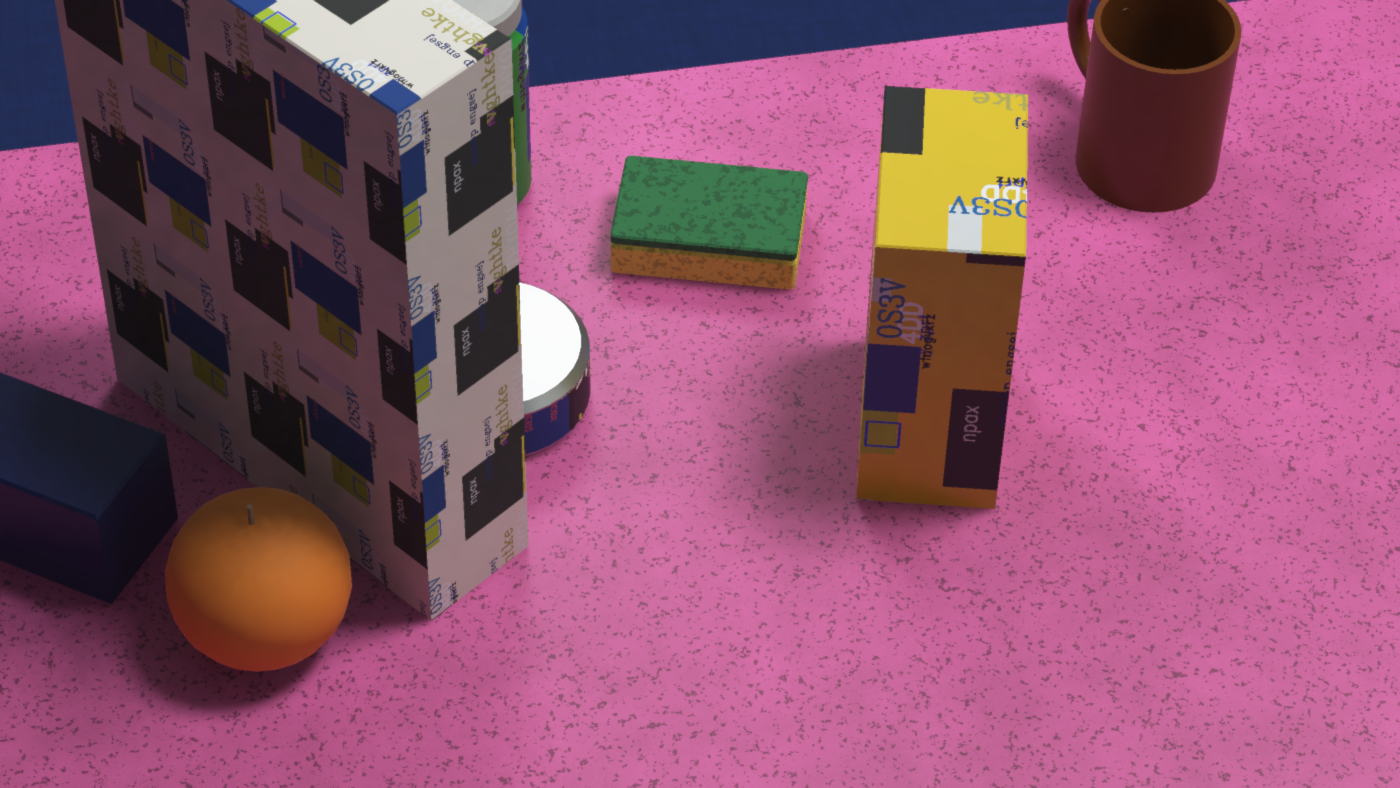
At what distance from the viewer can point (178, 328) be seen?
1415mm

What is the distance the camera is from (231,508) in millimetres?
1347

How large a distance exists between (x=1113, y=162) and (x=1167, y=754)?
330mm

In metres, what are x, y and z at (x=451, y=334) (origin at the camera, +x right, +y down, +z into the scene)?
(-0.097, -0.023, 1.291)

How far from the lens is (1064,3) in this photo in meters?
2.788

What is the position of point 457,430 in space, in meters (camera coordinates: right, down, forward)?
(-0.098, 0.015, 1.332)

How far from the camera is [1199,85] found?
1520mm

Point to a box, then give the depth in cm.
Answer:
[943,295], 135.1 cm

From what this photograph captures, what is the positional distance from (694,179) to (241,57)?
0.350 m

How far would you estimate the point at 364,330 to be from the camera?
1295 mm

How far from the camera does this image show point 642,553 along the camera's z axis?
1.425 metres

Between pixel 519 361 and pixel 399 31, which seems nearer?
pixel 399 31

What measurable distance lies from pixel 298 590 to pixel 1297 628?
1.384 feet

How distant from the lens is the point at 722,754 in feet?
4.435

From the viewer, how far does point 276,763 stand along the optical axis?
1.345 meters

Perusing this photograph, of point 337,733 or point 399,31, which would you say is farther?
point 337,733

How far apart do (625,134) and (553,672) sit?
0.334m
